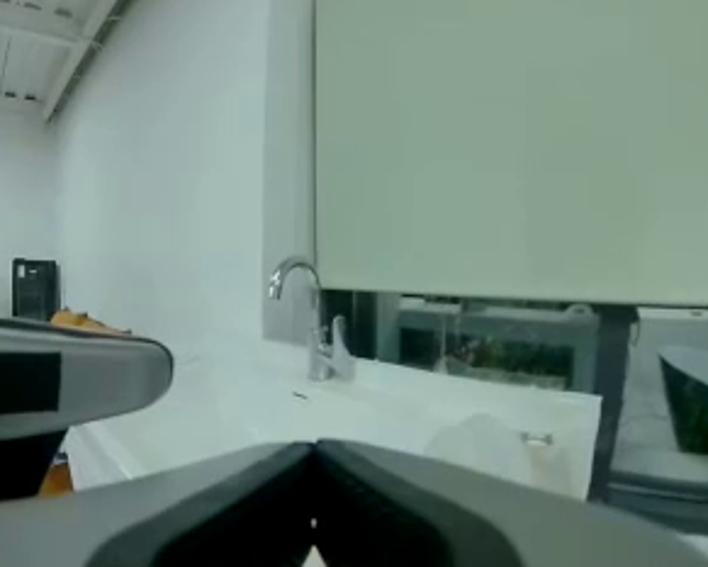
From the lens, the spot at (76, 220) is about 86.3 inches away.
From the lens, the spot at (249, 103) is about 37.3 inches away.
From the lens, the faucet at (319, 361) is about 29.3 inches away.
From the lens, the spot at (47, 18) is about 66.8 inches away.
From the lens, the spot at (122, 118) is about 62.6 inches away.
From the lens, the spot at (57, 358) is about 3.7 inches away.
